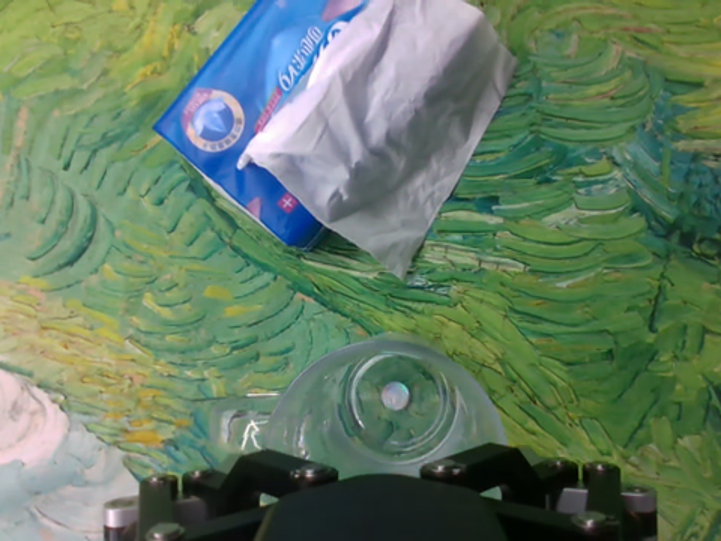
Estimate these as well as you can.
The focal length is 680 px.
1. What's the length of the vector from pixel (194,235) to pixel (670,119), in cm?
27.0 centimeters
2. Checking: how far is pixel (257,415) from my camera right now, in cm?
38.2 centimeters
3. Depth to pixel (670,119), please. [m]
0.363 meters
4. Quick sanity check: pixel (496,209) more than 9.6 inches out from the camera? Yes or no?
yes
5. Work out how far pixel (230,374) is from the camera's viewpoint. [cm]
38.4 centimeters
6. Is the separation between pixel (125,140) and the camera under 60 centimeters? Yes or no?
yes
